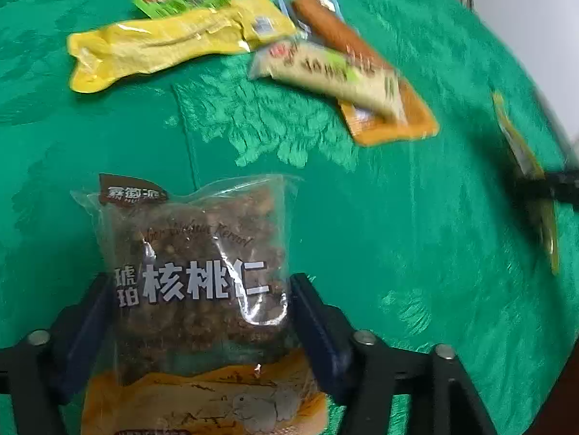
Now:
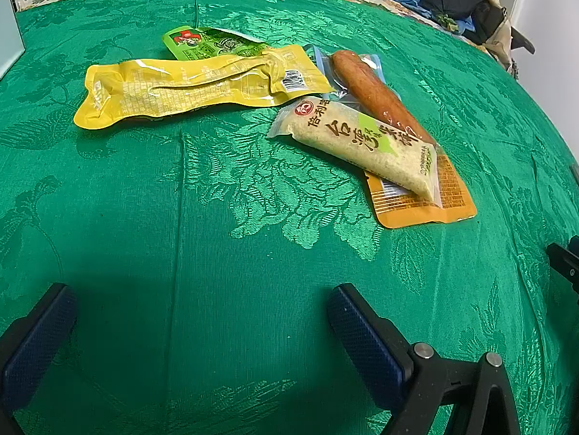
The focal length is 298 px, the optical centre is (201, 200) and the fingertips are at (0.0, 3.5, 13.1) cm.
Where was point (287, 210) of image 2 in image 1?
[277, 138]
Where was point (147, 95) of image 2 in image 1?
[137, 54]
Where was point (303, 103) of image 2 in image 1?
[276, 46]
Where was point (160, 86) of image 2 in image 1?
[146, 44]
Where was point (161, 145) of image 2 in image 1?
[156, 97]
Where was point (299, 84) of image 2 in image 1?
[268, 29]
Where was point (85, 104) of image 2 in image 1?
[77, 70]
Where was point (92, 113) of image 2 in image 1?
[86, 77]
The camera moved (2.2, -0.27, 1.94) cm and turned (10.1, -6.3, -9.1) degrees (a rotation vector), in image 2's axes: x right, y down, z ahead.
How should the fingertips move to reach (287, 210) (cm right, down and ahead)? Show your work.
Match in image 1: (277, 138)
Lens distortion: too large to triangulate
Depth ≈ 13.8 cm
Right of the camera = (x - centre x) · depth / focal length = (287 - 201) · 13.8 / 298 = 4.0 cm
Down from the camera = (y - centre y) · depth / focal length = (210 - 200) · 13.8 / 298 = 0.5 cm
Offset = (right, down, depth) - fingertips = (4.0, 0.5, 13.8) - (0.0, 3.5, 13.1) = (4.0, -3.0, 0.7) cm
Between the fingers? no
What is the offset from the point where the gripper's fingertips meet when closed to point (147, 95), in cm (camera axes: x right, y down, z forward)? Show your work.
Match in image 1: (137, 54)
Lens distortion: large, but it mostly cancels out here
With the camera's turn undone = (137, 54) rotated by (-10.1, 6.3, 9.1) degrees = (192, 111)
Disparity in x = 192 - 147 = 45 px
Pixels from centre = 192 - 201 = -9 px
Depth = (focal length · move right - pixels from centre · move ahead) / disparity = (298 · 2.2 - (-9) · 1.94) / 45 = (655.6 - (-17.46)) / 45 = 673.06 / 45 = 15.0 cm
Right of the camera ≈ -2.9 cm
Down from the camera ≈ -5.6 cm
Offset = (right, down, depth) - fingertips = (-2.9, -5.6, 15.0) - (0.0, 3.5, 13.1) = (-2.9, -9.1, 1.9) cm
Between the fingers? no
